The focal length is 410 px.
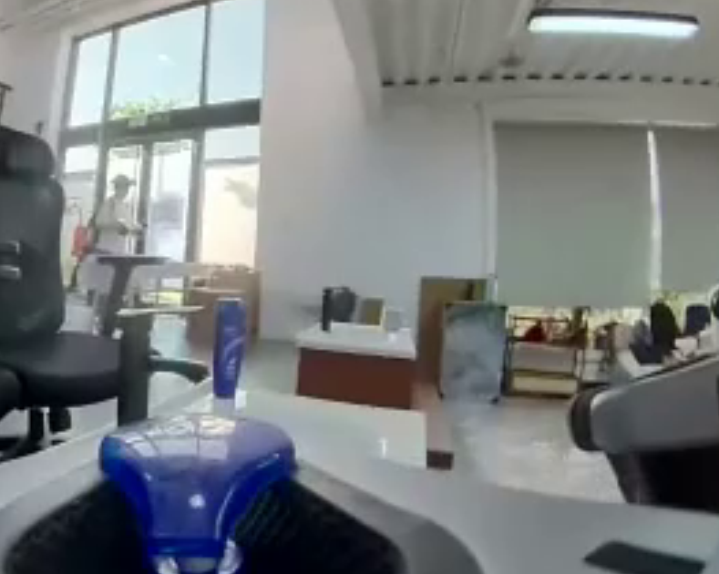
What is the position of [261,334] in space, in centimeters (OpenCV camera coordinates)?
(-101.5, 52.5, 436.2)

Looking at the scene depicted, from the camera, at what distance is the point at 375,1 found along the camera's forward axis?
8.739 feet

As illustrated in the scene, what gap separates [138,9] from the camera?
4456 mm

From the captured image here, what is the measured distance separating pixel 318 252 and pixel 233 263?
1015 mm

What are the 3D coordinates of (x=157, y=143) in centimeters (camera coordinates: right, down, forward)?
(-248.5, -185.4, 461.4)

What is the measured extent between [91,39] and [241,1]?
254.2 cm

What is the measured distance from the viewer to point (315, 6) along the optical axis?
420.0 centimetres

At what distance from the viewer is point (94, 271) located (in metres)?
3.060

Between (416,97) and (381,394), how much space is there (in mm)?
3551

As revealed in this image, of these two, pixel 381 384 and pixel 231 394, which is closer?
pixel 231 394

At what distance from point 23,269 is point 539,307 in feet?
14.311

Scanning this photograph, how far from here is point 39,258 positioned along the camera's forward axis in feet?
3.506

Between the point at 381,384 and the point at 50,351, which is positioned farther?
the point at 381,384

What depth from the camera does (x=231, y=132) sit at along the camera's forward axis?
4.540m

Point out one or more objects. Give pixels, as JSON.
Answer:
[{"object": "bottle", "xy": [200, 561]}]

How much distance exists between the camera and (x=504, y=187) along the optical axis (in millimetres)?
4306

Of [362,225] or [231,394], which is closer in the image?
[231,394]

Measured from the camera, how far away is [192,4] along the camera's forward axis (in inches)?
178.47
